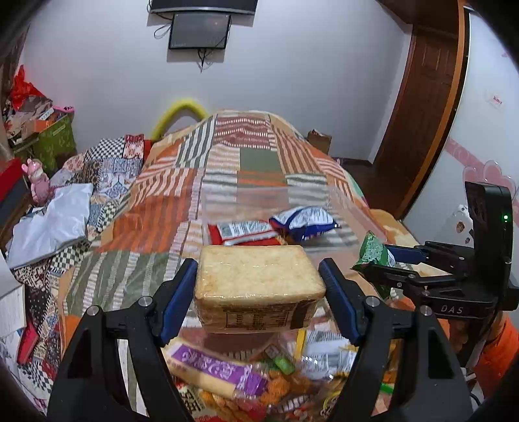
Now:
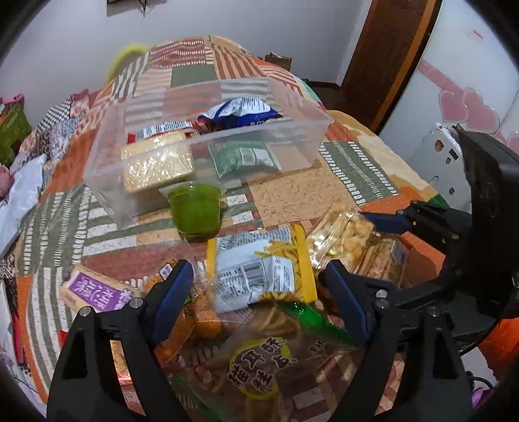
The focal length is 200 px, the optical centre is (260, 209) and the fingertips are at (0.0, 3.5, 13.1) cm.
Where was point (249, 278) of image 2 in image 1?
[329, 361]
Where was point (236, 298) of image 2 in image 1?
[318, 372]
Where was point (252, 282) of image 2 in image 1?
[330, 364]
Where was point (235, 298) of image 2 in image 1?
[317, 372]
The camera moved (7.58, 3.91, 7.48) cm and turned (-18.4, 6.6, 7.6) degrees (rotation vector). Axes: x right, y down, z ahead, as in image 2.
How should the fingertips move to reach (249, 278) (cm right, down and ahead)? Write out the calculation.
In image 1: (329, 361)
Lens distortion: too large to triangulate
Depth by eye ≈ 12.2 cm
Right of the camera ≈ -0.7 cm
Down from the camera ≈ 4.4 cm
Offset = (right, down, depth) − fingertips = (-0.7, 4.4, 12.2) − (0.0, 3.5, 13.1) = (-0.7, 0.9, -0.9) cm
Between the fingers? yes
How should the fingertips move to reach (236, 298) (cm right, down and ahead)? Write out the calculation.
In image 1: (318, 372)
Lens distortion: too large to triangulate
Depth by eye ≈ 11.9 cm
Right of the camera ≈ -1.5 cm
Down from the camera ≈ 5.8 cm
Offset = (right, down, depth) − fingertips = (-1.5, 5.8, 11.9) − (0.0, 3.5, 13.1) = (-1.5, 2.3, -1.2) cm
Between the fingers? no
